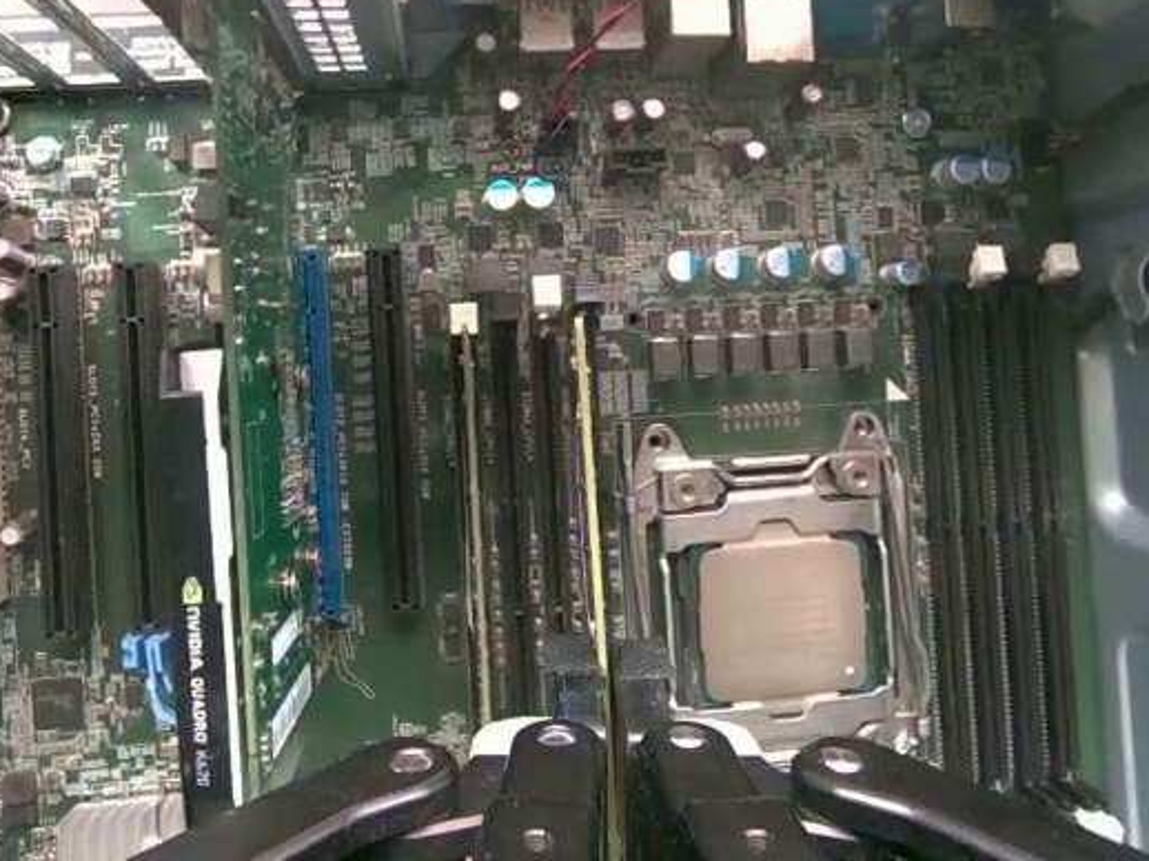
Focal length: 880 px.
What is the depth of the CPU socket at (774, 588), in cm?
22.7
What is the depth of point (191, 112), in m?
0.22
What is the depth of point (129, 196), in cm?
22.1
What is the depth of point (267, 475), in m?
0.17
